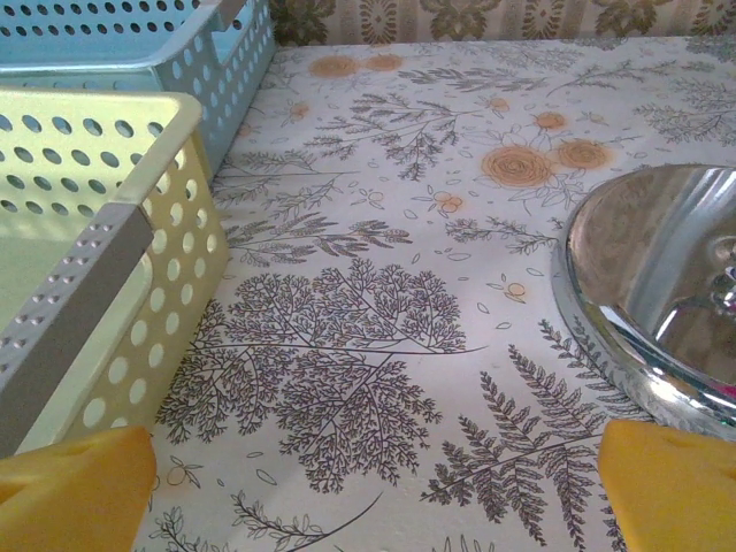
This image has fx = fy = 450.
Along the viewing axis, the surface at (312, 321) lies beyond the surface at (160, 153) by 5.3 centimeters.
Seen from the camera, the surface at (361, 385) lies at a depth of 18.0 centimeters.
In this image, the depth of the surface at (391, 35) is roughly 40.3 centimeters.
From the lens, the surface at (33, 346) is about 10.0 centimeters away.
